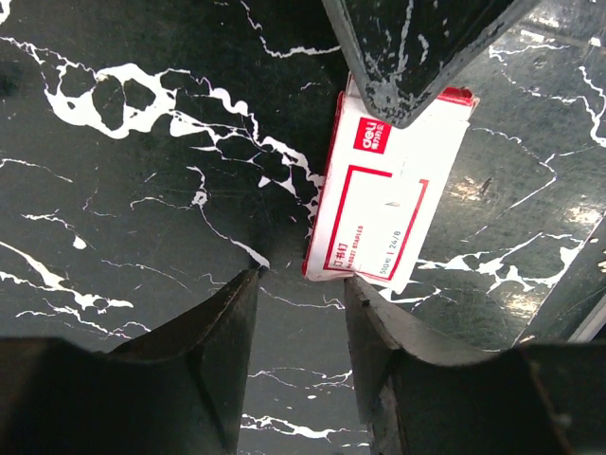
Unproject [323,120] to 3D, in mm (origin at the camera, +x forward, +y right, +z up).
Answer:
(123, 6, 37)

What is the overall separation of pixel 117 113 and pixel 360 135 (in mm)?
82

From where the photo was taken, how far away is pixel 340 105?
0.114m

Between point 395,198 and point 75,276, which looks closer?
point 395,198

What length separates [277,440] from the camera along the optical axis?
0.212 metres

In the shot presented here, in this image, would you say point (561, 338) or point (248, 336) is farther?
point (561, 338)

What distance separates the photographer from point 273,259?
0.496ft

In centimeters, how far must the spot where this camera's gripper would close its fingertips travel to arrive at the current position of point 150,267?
6.4

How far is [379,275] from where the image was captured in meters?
0.139

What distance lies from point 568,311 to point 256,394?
162 millimetres

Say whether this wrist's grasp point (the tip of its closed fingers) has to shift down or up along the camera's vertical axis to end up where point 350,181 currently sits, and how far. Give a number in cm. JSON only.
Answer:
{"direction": "up", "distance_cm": 3.6}

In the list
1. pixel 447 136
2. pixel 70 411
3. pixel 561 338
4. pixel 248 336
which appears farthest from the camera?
pixel 561 338

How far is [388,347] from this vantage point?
0.077 metres

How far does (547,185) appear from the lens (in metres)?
0.131

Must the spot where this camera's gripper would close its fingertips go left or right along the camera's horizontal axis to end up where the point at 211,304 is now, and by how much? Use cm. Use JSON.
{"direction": "left", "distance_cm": 2.4}

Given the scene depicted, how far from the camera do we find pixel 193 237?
148 mm

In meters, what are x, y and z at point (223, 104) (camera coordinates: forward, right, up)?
(0.122, -0.027, 0.042)

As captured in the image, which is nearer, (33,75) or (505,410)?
(505,410)

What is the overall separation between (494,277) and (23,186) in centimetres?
19.0

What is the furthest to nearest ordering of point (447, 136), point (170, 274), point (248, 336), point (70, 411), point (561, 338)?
1. point (561, 338)
2. point (170, 274)
3. point (248, 336)
4. point (447, 136)
5. point (70, 411)

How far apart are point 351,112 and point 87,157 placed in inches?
3.79

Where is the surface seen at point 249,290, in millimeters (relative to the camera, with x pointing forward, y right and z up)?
(134, -20, -22)

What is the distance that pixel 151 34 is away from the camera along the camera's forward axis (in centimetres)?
11.3

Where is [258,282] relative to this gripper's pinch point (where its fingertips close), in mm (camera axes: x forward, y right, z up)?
(8, -17, -3)

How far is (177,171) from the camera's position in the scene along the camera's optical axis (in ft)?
0.441

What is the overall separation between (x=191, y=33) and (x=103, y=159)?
2.20 inches
